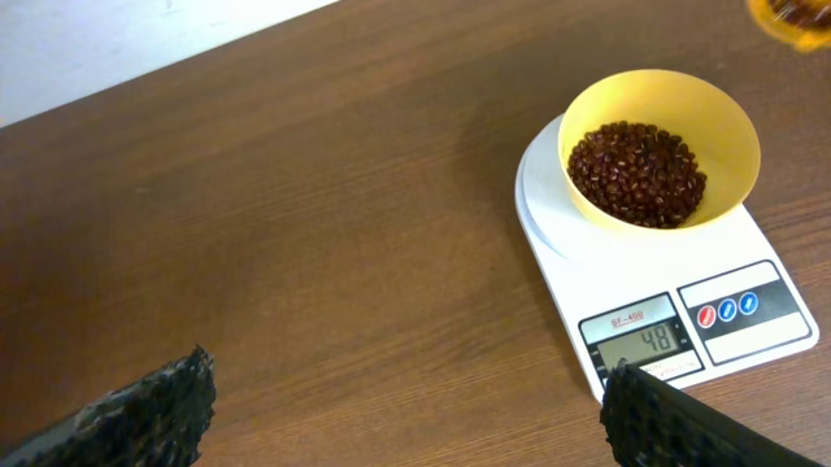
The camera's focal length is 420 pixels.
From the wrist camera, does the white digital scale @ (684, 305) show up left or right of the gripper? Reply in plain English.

The answer is right.

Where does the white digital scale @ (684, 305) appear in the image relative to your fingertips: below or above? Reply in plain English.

The white digital scale @ (684, 305) appears above the fingertips in the image.

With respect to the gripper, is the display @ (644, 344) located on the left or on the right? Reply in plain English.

For the display @ (644, 344), it's right.

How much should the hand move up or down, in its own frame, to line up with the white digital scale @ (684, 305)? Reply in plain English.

Move the gripper 10.1 cm down.

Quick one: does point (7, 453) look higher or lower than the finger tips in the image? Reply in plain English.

In the image, point (7, 453) appears lower than the finger tips.

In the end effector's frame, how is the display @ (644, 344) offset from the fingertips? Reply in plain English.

Move the gripper 15.9 cm right, 12.4 cm down and 15.7 cm forward.

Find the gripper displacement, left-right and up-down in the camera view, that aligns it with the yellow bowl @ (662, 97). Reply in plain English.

You'd go 17.6 cm right and 2.8 cm up.

